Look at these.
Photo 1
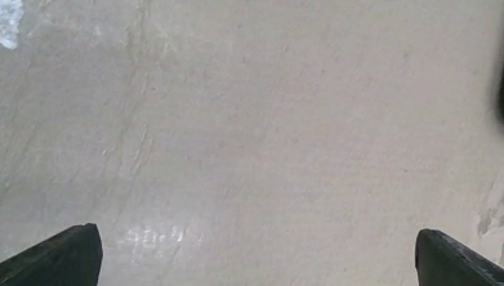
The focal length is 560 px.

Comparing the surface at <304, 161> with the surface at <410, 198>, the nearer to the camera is the surface at <304, 161>.
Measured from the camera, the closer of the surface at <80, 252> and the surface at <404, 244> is the surface at <80, 252>.
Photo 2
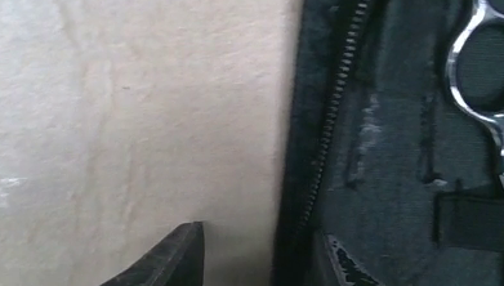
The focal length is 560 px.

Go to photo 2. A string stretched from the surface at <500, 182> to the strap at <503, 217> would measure 1cm.
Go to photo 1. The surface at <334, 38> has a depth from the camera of 28cm.
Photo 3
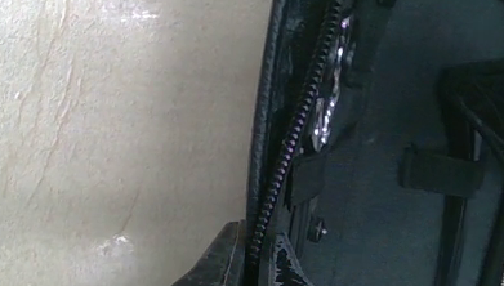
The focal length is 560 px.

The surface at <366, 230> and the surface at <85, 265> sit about 11cm from each other.
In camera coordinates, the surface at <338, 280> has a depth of 21cm.
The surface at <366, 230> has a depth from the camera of 21cm.
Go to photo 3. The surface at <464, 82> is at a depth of 20cm.
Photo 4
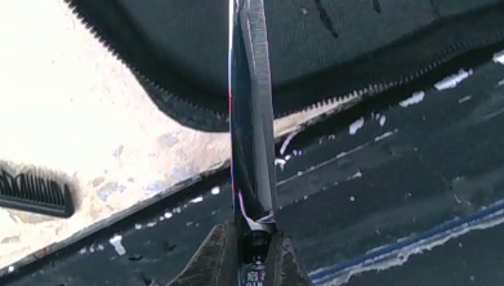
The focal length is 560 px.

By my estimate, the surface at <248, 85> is 12cm from the camera.
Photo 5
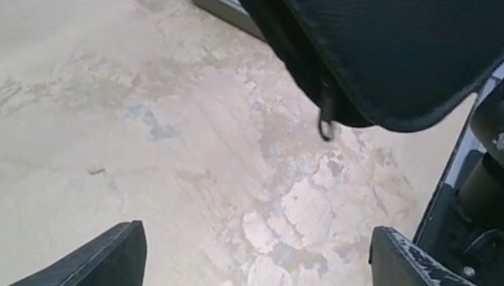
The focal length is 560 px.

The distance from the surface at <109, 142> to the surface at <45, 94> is 8cm.
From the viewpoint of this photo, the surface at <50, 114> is 51cm away.
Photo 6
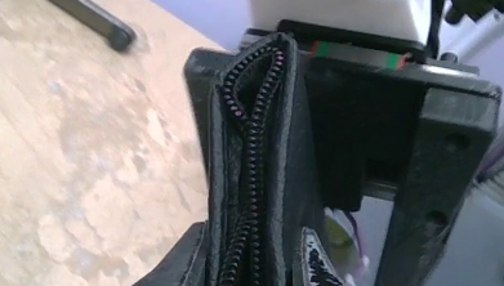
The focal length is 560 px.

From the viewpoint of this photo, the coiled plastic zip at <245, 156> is 13cm away.
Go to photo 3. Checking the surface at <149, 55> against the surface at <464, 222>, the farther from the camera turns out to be the surface at <464, 222>.
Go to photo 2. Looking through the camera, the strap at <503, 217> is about 15cm away.
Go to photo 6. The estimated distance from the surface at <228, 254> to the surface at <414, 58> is 10cm.
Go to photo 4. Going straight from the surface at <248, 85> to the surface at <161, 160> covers 9cm.
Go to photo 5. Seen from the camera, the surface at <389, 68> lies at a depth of 18cm.
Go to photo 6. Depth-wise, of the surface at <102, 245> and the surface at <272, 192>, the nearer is the surface at <272, 192>.
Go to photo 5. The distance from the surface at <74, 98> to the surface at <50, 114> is 3cm.
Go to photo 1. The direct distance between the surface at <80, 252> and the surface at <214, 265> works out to 13cm.
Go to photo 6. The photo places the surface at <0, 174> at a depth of 45cm.
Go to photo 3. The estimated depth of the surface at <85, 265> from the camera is 20cm.
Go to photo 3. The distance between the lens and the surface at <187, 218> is 21cm.
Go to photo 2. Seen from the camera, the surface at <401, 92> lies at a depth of 14cm.
